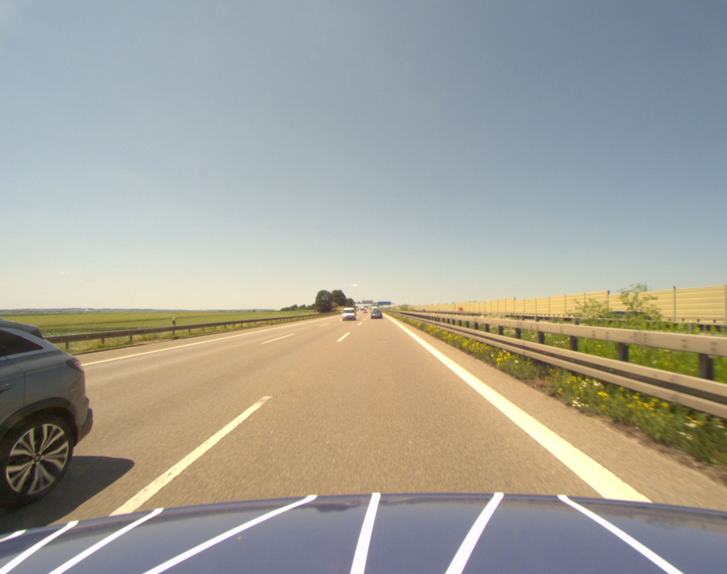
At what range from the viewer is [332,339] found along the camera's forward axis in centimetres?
1950

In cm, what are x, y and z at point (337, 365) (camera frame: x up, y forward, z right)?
(-238, 1086, -77)

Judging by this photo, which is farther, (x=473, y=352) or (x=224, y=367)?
(x=224, y=367)

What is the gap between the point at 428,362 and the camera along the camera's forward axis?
10.6m

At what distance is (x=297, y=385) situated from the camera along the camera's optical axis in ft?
26.4

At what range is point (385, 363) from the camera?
1088cm

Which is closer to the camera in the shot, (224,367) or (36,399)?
(36,399)

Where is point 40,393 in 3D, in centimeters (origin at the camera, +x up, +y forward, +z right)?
(-92, 318, -278)

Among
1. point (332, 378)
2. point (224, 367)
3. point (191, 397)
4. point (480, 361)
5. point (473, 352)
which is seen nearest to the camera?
point (191, 397)

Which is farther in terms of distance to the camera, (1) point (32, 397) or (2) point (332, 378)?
(2) point (332, 378)

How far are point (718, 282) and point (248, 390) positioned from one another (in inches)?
1499

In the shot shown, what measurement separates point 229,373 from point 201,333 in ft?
60.6

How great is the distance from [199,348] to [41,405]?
1505 cm

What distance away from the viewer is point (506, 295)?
255 ft

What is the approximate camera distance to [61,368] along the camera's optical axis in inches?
143

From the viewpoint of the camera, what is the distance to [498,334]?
10.4 metres

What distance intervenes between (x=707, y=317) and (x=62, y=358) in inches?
1636

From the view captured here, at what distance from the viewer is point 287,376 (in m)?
9.24

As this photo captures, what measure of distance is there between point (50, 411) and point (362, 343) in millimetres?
14287

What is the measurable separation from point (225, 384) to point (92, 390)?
495cm

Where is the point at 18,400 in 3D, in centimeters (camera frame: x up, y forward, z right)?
(-94, 305, -284)

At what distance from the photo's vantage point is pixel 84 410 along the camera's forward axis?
12.0ft

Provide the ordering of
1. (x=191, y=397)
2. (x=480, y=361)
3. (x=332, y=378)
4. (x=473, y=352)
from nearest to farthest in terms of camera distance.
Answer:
1. (x=191, y=397)
2. (x=332, y=378)
3. (x=480, y=361)
4. (x=473, y=352)
